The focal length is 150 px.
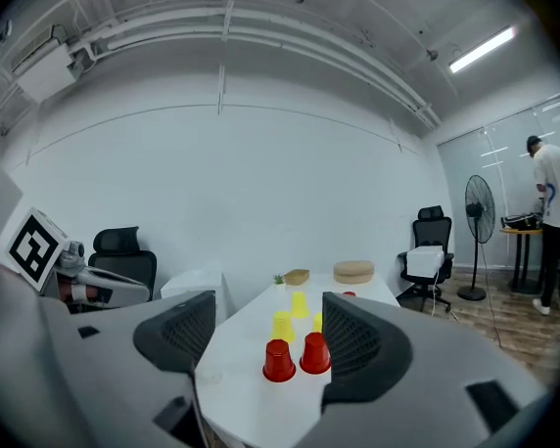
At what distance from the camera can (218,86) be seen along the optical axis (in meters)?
0.998

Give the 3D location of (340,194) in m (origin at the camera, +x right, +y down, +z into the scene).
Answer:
(0.556, -0.272, 1.305)

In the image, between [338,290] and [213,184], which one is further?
[213,184]

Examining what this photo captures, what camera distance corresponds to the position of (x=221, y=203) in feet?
3.157

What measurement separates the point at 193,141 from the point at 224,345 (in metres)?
1.241

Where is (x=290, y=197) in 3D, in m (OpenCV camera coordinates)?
(0.081, -0.209, 1.137)

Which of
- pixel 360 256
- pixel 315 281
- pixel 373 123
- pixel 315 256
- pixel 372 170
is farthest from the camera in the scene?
pixel 373 123

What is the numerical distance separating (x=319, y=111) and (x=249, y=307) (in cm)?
185.4

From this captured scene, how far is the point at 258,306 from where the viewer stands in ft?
1.919

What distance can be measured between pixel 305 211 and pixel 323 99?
1428mm

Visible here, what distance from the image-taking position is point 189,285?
0.617 metres

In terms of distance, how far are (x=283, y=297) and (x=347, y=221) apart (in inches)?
37.60

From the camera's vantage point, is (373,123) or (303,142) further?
(373,123)

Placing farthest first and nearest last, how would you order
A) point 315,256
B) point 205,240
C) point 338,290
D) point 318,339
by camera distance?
point 315,256 > point 205,240 > point 338,290 > point 318,339

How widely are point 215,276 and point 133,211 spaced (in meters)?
0.755

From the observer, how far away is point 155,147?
0.814 meters

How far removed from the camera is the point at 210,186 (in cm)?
94.2

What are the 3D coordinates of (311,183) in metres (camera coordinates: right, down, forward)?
(0.271, -0.341, 1.213)

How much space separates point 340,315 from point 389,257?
75.31 inches

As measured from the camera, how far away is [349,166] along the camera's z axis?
4.538 ft

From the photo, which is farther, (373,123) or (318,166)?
(373,123)

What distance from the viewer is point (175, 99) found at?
86.4cm

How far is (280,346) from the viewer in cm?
26.1
